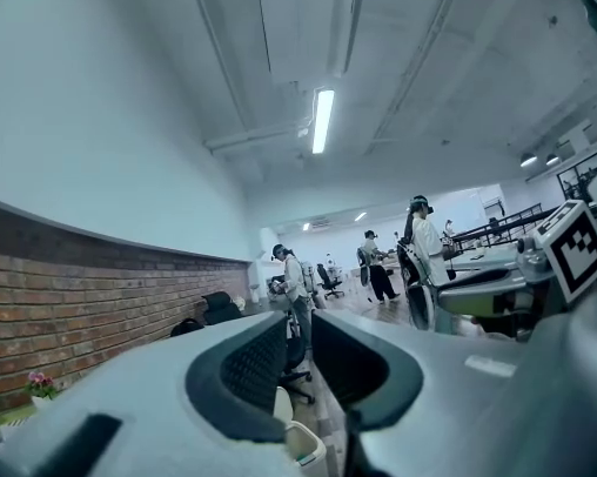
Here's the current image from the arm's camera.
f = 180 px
**Compute the depth of the point at (239, 283) in camera coordinates. (Unit: m)**
Roughly 2.72 meters.

**What's the z-distance of the point at (202, 103) from the camera? (Unit: m)**
Roughly 1.53 meters.

**distance camera the point at (198, 142)
(Unit: m)**
Roughly 1.61 meters.

**What is the true 3D distance from the point at (219, 321) to the point at (198, 142)? (Unit: m)**
Roughly 1.83 meters.

**Checking: how far is the point at (173, 249) from the point at (202, 103)? (Unit: m)**
Roughly 1.68 meters.

**Report the point-to-point distance between the point at (166, 313) and the point at (295, 237). (Unit: m)**
Roughly 4.07 meters.

**Which has more distance from the camera: the point at (219, 321) or the point at (295, 237)?**
The point at (295, 237).

**please estimate depth for the point at (173, 249)
(Unit: m)**
Roughly 1.10 meters.

